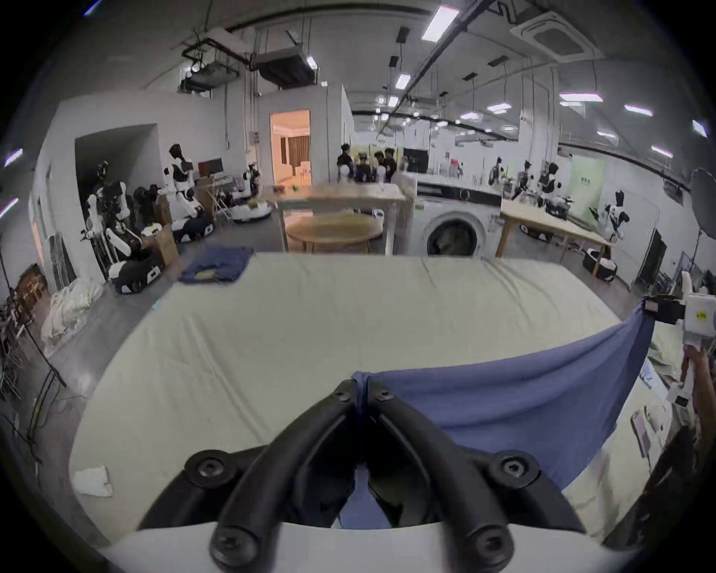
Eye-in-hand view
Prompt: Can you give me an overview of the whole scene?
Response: A large table with a pale cover fills the foreground, with a blue cloth stretched between two grippers and a folded dark blue cloth near the far left edge. Behind it is a big indoor workspace with a front-loading washing machine, wooden tables and several black and white robots. Bright ceiling lights run across the room, and a lit doorway opens in the back wall.

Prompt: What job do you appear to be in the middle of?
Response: Spreading or folding blue cloth

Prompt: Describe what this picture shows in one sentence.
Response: A black gripper holds part of a blue cloth above a pale-covered table, while another gripper at the right holds the cloth up by its other end.

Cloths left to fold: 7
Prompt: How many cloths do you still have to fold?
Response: I still have 7 cloths to fold.

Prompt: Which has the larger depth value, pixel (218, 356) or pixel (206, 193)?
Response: pixel (206, 193)

